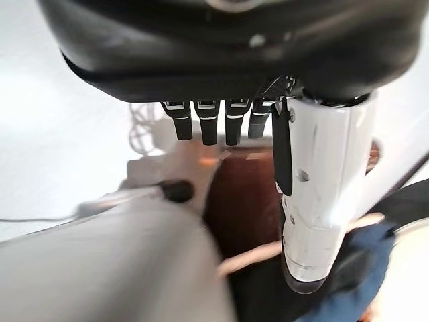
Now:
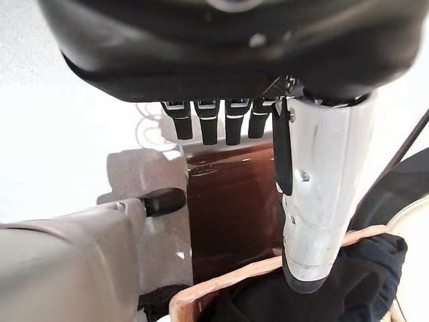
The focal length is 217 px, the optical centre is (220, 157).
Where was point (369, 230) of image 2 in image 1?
[364, 220]
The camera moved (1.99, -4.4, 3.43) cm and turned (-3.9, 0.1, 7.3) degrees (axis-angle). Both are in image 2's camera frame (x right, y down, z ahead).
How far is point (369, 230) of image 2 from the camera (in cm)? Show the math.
In image 1: (364, 220)
Lens distortion: small
With the camera's turn undone = (364, 220) rotated by (3.9, -0.1, -7.3) degrees = (367, 186)
Disparity in y = 186 - 230 = -44 px
Pixels from centre = 186 - 157 = 29 px
Depth = (focal length * move down - pixels from centre * move ahead) / disparity = (217 * (-4.4) - 29 * 3.43) / (-44) = (-954.8 - 99.47) / (-44) = -1054.27 / (-44) = 24.0 cm
